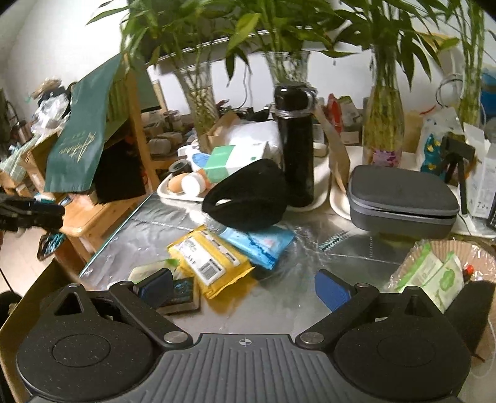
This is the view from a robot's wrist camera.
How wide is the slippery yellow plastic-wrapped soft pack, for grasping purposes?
9 cm
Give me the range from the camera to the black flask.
33 cm
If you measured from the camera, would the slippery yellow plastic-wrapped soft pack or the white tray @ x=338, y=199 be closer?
the slippery yellow plastic-wrapped soft pack
